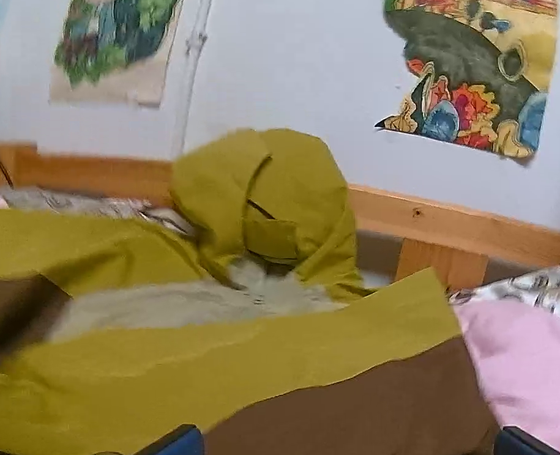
Need depth of pixel [67, 112] from the camera. -> 766 mm
Estimate the distance from the camera to pixel [538, 70]. -> 566 mm
How far does pixel [257, 72] sit from pixel [538, 70]? -> 421 mm
In terms of distance to the camera, which is greater: pixel [549, 311] or pixel [257, 72]? -> pixel [257, 72]
Depth reading at pixel [234, 218]? -> 554 mm
What distance is pixel [202, 207] from the camera at? -> 566 mm
From this vantage point, how far off is pixel [67, 166]? -> 704 mm
